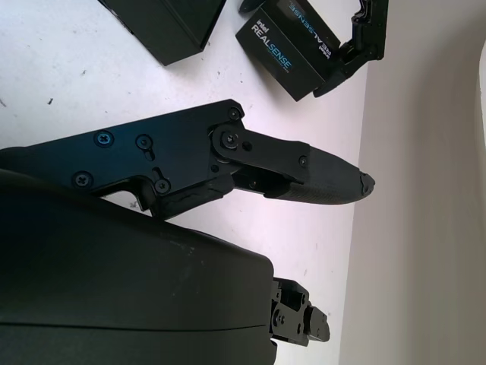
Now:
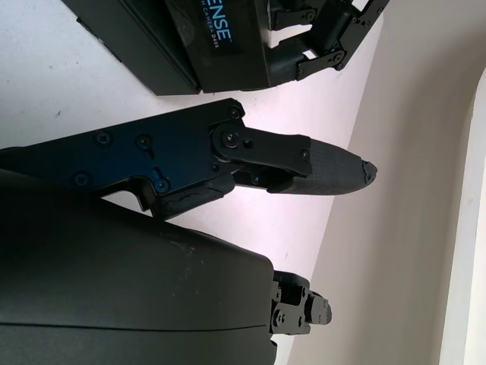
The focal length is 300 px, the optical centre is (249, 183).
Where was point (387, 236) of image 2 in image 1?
[416, 230]
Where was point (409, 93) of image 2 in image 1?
[412, 88]
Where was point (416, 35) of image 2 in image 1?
[409, 35]
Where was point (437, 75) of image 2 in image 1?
[437, 67]
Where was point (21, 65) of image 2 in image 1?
[47, 30]
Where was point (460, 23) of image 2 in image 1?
[450, 18]
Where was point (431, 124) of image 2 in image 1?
[440, 113]
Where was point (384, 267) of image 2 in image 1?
[419, 262]
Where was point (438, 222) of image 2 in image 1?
[468, 208]
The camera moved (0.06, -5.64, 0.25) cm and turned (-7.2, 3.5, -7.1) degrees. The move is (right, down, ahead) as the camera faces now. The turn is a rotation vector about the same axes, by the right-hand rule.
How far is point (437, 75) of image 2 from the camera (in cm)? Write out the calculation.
In image 1: (437, 67)
Lens distortion: small
Corrected for the turn = (437, 67) rotated by (7.2, -3.5, 7.1) degrees = (437, 51)
Parallax in y = 51 − 75 = -24 px
Pixels from centre = 51 − 183 = -132 px
Depth = (focal length × move down − pixels from centre × move ahead) / parallax = (300 × (-5.64) − (-132) × 0.25) / (-24) = (-1692 − (-33)) / (-24) = -1659 / (-24) = 69.1 cm
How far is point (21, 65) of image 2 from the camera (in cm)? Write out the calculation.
In image 1: (47, 30)
Lens distortion: small
Corrected for the turn = (47, 30) rotated by (7.2, -3.5, 7.1) degrees = (26, -59)
Parallax in y = -59 − 65 = -124 px
Pixels from centre = -59 − 183 = -242 px
Depth = (focal length × move down − pixels from centre × move ahead) / parallax = (300 × (-5.64) − (-242) × 0.25) / (-124) = (-1692 − (-60.5)) / (-124) = -1631.5 / (-124) = 13.2 cm
